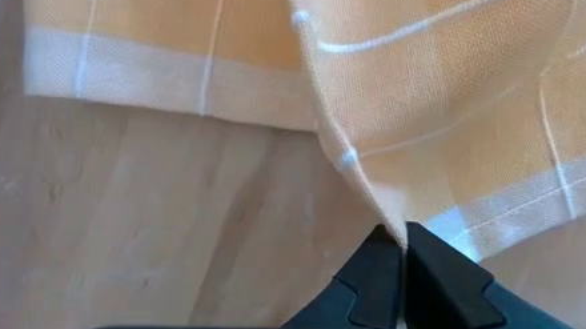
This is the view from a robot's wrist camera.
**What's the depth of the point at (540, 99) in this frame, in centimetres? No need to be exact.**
around 12 cm

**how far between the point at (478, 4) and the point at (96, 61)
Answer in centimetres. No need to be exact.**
around 12 cm

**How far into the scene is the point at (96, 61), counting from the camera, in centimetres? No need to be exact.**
around 15 cm

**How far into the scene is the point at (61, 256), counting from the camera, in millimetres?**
around 165 mm

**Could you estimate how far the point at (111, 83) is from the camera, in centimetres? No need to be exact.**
around 15 cm

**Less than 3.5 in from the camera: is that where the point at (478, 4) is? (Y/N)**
N

